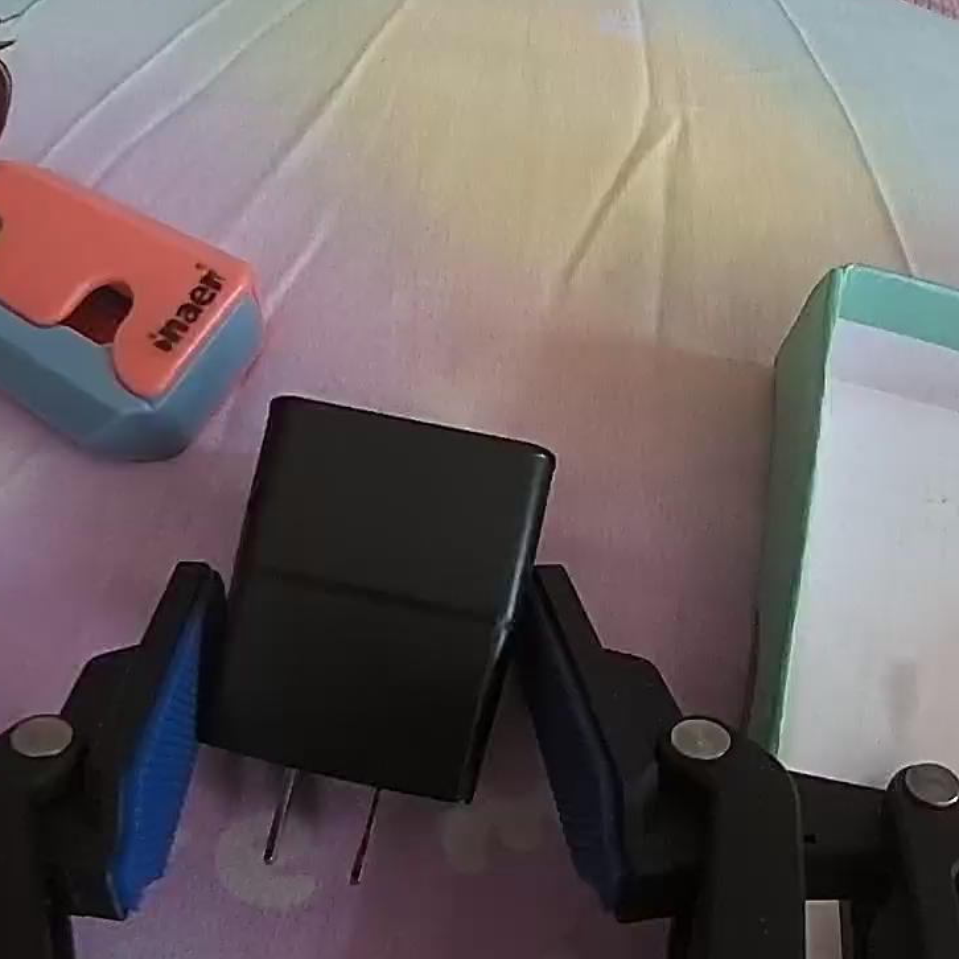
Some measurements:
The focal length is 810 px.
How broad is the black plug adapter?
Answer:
3.8 cm.
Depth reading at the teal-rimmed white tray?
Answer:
10.8 cm.
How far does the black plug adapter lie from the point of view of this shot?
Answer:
10.5 cm.
